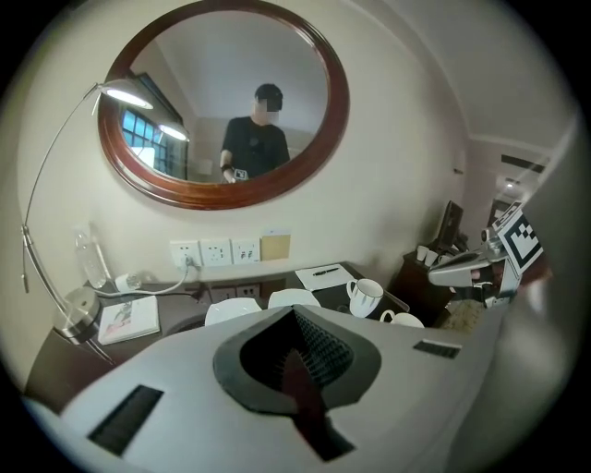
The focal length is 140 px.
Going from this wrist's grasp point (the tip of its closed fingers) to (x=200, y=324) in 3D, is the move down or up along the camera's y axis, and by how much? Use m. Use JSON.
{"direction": "down", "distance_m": 0.167}

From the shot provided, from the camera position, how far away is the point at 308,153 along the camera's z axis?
15.31 inches

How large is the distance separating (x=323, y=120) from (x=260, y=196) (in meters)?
0.323

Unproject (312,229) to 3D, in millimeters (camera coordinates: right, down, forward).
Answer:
(72, -17, 511)

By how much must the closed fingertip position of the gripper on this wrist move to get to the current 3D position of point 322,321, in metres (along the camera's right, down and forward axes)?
(0.012, 0.006, -0.025)

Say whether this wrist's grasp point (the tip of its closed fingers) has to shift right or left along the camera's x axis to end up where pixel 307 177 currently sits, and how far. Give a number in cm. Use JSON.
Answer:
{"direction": "right", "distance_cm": 3.6}

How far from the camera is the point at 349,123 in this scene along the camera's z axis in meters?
0.414

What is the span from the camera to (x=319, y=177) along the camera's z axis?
451 millimetres

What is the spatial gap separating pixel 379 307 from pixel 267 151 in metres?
0.578

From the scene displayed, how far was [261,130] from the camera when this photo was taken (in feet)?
1.067

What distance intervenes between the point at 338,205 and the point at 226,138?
43.4 centimetres

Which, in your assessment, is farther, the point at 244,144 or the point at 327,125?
the point at 327,125

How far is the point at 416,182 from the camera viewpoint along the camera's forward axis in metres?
0.689

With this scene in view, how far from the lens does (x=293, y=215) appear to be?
46.3 cm

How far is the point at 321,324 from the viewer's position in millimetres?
80

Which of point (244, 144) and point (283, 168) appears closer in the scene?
point (244, 144)

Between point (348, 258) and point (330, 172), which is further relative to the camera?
point (348, 258)

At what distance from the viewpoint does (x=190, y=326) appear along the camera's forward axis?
0.252 m

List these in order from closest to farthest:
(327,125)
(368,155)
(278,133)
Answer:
(278,133)
(327,125)
(368,155)

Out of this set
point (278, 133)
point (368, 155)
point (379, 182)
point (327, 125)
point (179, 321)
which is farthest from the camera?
point (379, 182)

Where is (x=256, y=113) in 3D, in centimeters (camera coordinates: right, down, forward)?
(-10.0, -33.0, 30.2)

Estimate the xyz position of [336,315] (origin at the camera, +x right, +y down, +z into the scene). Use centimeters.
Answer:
(3.2, 6.1, 9.3)

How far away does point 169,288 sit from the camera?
0.320 m

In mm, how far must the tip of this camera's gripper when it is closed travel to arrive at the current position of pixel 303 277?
394

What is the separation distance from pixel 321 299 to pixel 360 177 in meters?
0.485

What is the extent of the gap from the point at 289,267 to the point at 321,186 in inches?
12.81

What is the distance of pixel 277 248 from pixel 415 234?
1115mm
